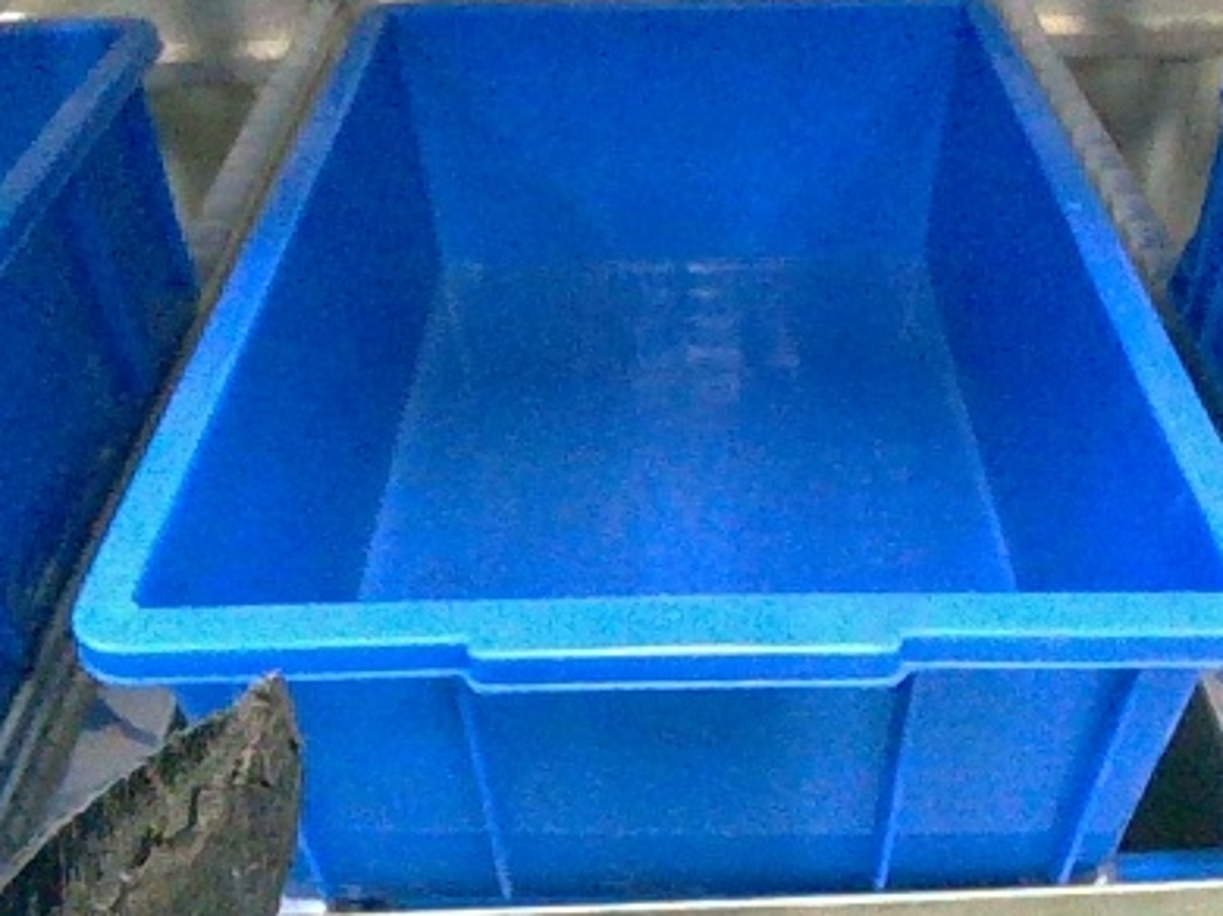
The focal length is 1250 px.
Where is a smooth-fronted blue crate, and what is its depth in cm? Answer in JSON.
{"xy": [694, 462], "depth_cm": 66.0}
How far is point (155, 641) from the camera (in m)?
0.34
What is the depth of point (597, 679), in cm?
33.6
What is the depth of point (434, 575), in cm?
59.5
